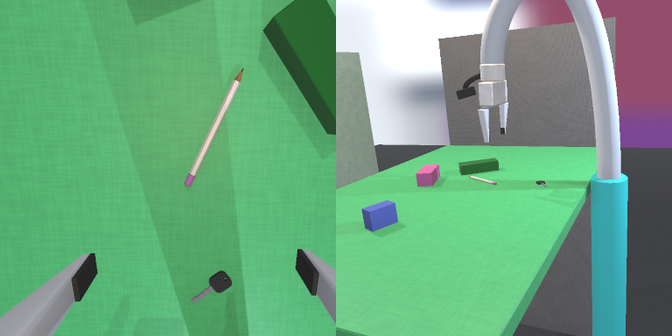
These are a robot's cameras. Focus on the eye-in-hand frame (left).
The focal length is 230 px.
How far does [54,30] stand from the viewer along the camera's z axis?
226 millimetres

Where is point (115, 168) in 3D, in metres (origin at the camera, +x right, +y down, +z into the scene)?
(-0.049, 0.001, 0.246)

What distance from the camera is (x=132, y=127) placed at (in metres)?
0.235

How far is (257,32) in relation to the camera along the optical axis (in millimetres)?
203

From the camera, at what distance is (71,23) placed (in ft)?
0.733

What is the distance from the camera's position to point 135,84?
0.744 feet

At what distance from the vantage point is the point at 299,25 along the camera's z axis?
171 millimetres

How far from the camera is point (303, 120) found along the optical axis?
0.697ft

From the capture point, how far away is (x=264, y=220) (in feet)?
0.781

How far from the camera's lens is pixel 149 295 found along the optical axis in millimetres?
272
